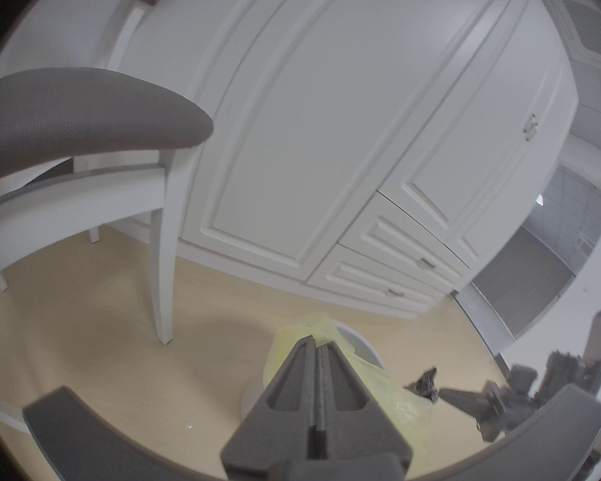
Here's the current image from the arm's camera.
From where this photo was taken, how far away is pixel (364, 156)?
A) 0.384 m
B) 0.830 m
A

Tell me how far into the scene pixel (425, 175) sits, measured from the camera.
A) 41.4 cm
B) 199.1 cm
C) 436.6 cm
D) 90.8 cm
A

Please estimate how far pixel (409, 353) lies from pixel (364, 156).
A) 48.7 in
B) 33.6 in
B

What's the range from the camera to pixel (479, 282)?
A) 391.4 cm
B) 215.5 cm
A

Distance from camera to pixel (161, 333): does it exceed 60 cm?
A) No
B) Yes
A

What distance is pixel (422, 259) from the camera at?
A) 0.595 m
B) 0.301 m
A

